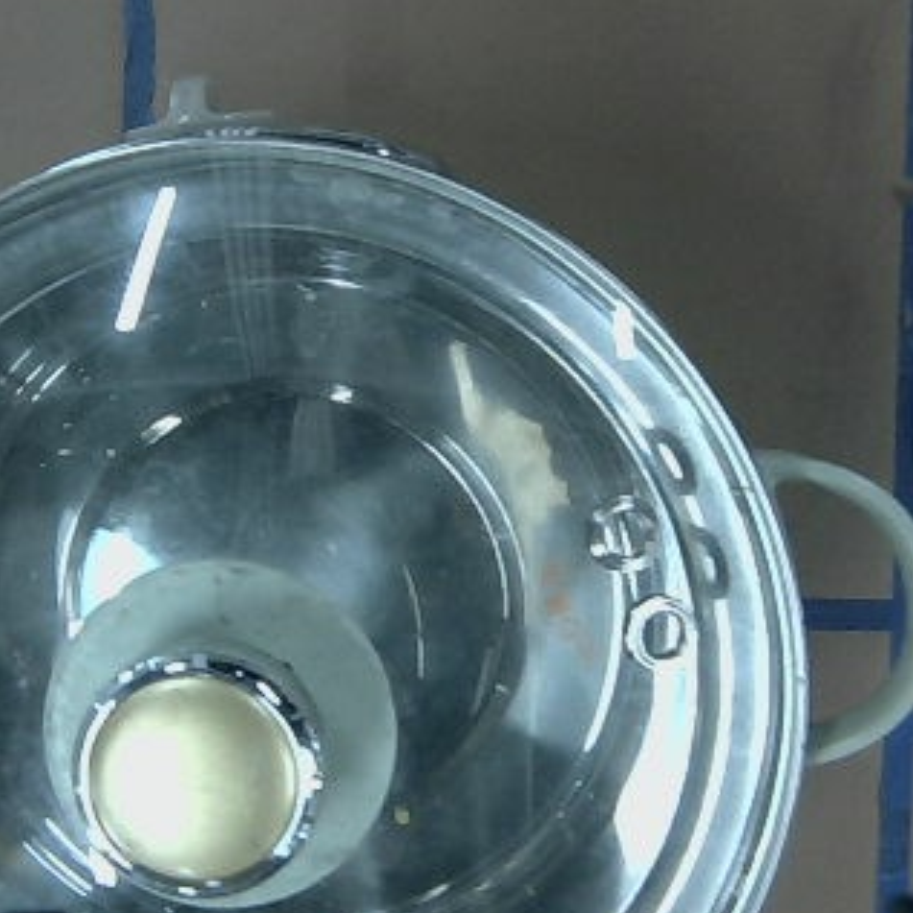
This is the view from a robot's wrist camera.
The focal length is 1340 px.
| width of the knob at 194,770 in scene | 6.9 cm |
